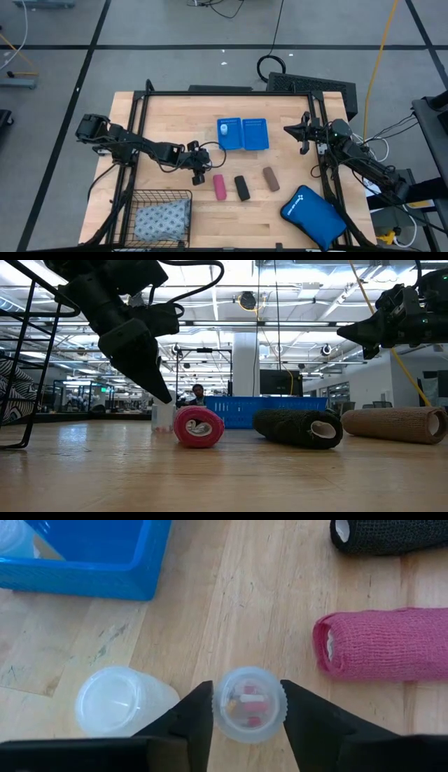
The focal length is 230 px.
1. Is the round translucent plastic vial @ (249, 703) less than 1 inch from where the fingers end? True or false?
true
